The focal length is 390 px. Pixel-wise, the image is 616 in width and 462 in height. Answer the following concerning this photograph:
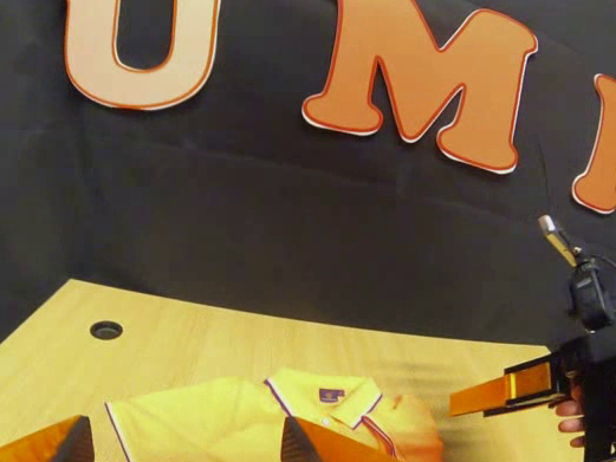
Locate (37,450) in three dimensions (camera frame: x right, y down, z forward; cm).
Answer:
(-8.9, 9.0, 8.6)

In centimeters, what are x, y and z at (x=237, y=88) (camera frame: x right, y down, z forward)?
(-9.8, -25.9, 55.7)

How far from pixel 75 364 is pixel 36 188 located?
39.6 cm

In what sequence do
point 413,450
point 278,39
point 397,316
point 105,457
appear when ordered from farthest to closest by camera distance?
point 397,316 → point 278,39 → point 413,450 → point 105,457

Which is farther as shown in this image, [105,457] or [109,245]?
[109,245]

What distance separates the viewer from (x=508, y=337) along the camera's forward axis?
0.789 m

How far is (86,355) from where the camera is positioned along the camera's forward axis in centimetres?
50.2

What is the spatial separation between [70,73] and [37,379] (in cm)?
60.2

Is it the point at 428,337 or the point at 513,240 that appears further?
the point at 428,337

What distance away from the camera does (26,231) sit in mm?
599

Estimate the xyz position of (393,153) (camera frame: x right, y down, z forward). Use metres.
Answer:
(0.145, -0.143, 0.602)

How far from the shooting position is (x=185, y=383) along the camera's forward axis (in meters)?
0.502

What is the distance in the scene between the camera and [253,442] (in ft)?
1.341

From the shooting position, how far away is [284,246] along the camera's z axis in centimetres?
67.6

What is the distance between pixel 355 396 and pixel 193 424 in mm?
245

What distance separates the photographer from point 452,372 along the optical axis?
65.8cm

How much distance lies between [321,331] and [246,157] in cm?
40.2

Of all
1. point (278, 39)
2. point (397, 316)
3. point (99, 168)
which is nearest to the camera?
point (278, 39)

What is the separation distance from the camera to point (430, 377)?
2.081 feet

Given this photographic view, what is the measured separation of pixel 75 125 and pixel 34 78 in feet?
0.461

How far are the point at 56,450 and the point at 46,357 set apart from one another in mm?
512

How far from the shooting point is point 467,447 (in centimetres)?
46.2

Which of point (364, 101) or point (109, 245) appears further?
point (109, 245)
